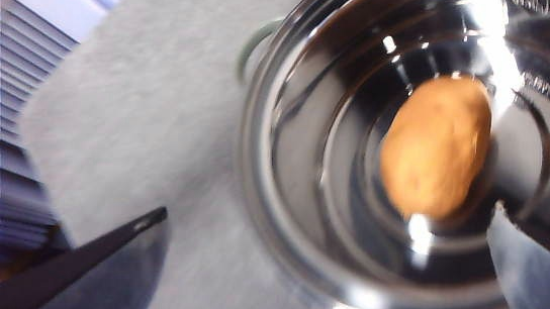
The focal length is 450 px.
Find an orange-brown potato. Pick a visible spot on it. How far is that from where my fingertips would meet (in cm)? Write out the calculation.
Where the fingertips would meet: at (331, 219), depth ≈ 13.4 cm
Orange-brown potato: at (437, 140), depth ≈ 26.9 cm
Forward = object depth - fingertip depth = 26.9 - 13.4 = 13.5 cm
Right of the fingertips ≈ 6.3 cm
Down from the fingertips ≈ -2.1 cm
Total distance = √(forward² + right² + down²) = √(13.5² + 6.3² + (-2.1)²) = 15.0 cm
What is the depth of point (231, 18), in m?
0.55
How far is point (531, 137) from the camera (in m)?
0.31
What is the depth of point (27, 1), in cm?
116.7
